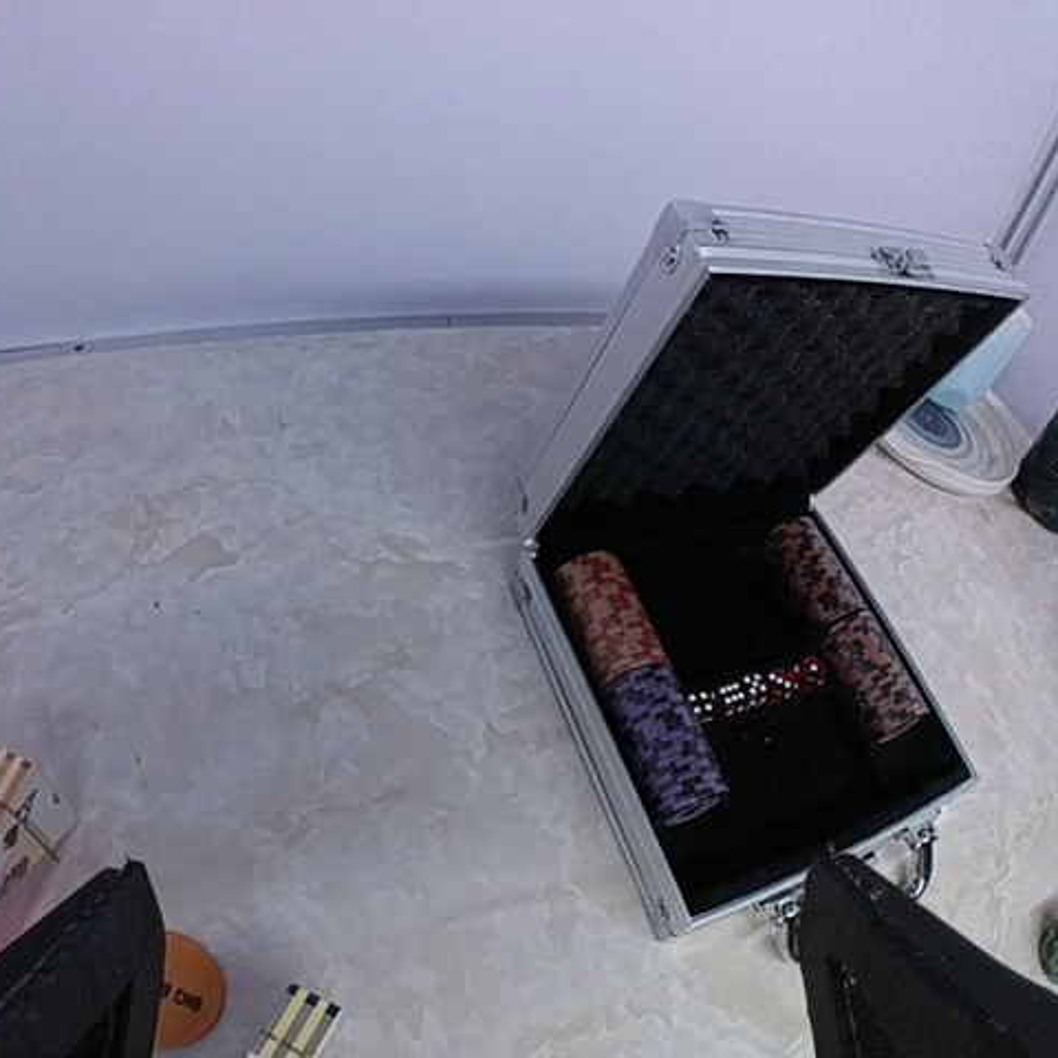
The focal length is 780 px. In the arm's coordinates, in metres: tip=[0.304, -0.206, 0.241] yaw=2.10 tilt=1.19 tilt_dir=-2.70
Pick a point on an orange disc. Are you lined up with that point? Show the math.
Orange disc: pixel (192, 981)
Where the gripper would land if lowered straight down: (368, 1036)
Error right in the picture ≈ -0.072 m
Error up in the picture ≈ 0.017 m
Picture right, in the arm's axes = (cos(yaw), sin(yaw)) = (cos(2.10), sin(2.10)) = (-0.505, 0.863)
Picture up, in the arm's axes = (-sin(yaw), cos(yaw)) = (-0.863, -0.505)
Move = error right × picture right + error up × picture up = -0.072 × (-0.505, 0.863) + 0.017 × (-0.863, -0.505) = (0.022, -0.071) m
Target = tip + move = (0.304, -0.206) + (0.022, -0.071) = (0.326, -0.277) m
Distance to move = √(0.022² + (-0.071)²) = 0.074 m
Lined up (within 0.02 m)? 0.074 ≥ 0.02, so no
